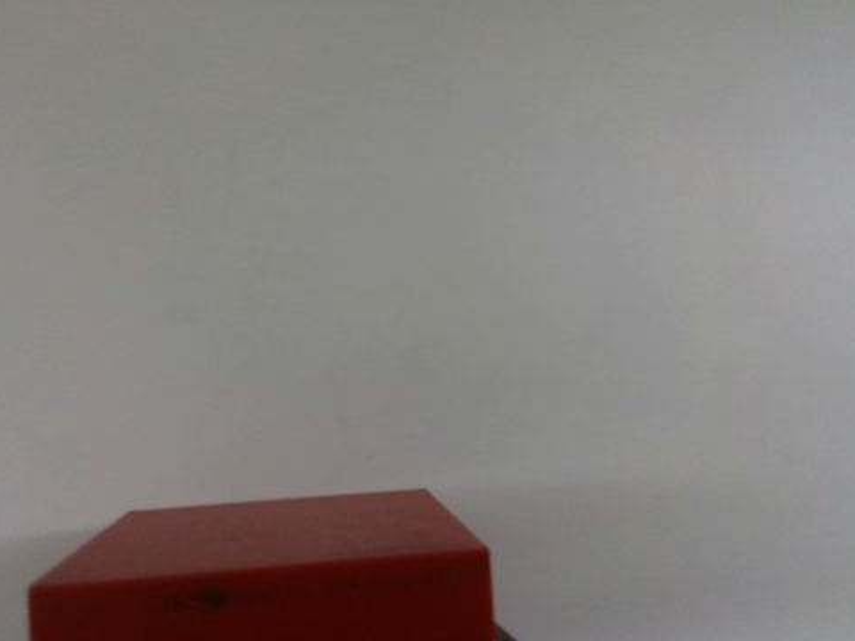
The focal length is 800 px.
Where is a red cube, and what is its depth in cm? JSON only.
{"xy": [266, 568], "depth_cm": 10.4}
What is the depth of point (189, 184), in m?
0.162
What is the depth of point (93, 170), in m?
0.162
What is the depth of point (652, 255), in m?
0.161
